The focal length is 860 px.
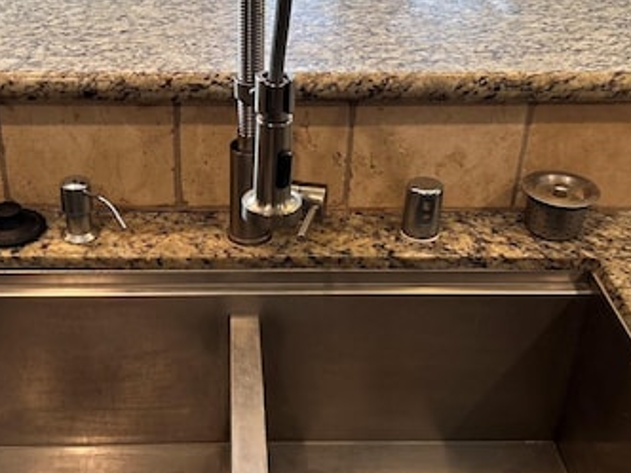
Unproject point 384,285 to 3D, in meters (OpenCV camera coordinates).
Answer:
(0.07, 0.05, 0.95)

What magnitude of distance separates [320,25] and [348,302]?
353mm

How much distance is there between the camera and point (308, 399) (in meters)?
1.01

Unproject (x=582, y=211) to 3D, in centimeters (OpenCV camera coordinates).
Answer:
(29, -3, 95)

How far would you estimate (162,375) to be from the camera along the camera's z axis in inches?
37.9

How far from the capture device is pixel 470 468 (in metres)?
1.02

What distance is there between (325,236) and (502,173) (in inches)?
8.6

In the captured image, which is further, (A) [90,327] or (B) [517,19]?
(B) [517,19]

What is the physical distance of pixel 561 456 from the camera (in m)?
1.03

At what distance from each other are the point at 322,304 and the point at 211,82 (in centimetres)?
27

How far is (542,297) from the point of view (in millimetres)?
956

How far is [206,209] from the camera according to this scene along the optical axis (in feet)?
3.25

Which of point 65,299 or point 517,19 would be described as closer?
point 65,299

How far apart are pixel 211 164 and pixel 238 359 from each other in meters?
0.22

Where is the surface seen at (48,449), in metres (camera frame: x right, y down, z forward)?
(-0.31, 0.25, 0.98)

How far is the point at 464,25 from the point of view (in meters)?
1.07

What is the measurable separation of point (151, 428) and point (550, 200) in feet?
1.70

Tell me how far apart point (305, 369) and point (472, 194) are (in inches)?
11.0

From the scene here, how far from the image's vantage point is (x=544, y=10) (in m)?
1.14

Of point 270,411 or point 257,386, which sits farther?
point 270,411

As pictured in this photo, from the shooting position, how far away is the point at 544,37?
1042 millimetres
